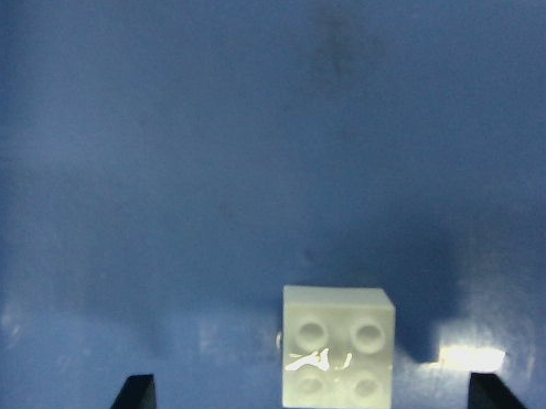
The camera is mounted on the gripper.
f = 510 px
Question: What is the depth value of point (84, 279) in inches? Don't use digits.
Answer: Seven inches

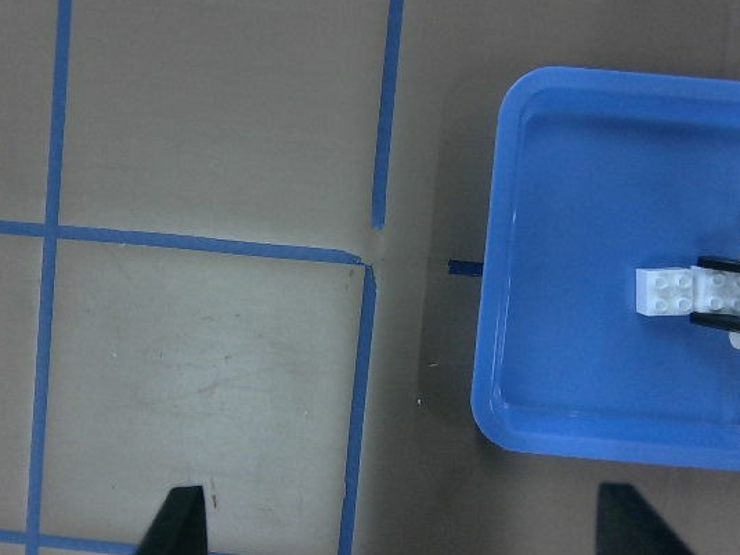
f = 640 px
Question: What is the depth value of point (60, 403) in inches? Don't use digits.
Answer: Nineteen inches

